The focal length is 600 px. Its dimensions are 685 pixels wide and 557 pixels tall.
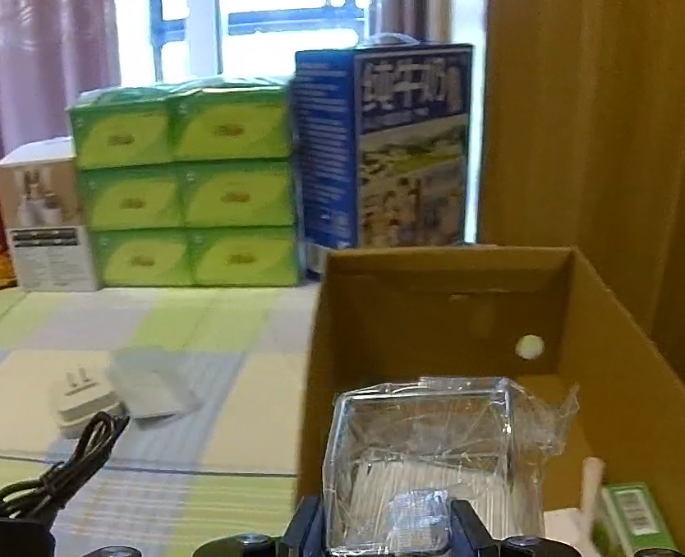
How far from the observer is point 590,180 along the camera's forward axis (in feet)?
2.631

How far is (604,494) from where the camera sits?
33.3 cm

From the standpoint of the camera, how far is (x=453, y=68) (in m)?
0.726

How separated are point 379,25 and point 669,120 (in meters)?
0.890

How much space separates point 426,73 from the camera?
2.278ft

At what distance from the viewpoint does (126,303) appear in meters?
0.729

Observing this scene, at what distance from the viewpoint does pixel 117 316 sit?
702 mm

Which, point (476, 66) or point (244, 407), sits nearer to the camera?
point (244, 407)

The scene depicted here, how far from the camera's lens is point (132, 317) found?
2.282ft

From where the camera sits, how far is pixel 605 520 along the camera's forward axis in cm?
32.3

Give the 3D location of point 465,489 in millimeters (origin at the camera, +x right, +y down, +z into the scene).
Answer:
(30, 51, 143)

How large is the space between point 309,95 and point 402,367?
0.314 m

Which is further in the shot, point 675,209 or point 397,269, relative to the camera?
point 675,209

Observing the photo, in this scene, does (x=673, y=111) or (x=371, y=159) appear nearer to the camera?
(x=371, y=159)

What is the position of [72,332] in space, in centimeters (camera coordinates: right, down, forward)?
(-31.7, 5.5, 67.3)

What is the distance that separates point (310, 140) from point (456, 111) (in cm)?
20.4

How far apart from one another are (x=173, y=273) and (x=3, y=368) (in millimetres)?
242

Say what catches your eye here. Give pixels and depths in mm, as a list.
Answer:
- small green packet [633,522]: 308 mm
- open cardboard box [658,374]: 338 mm
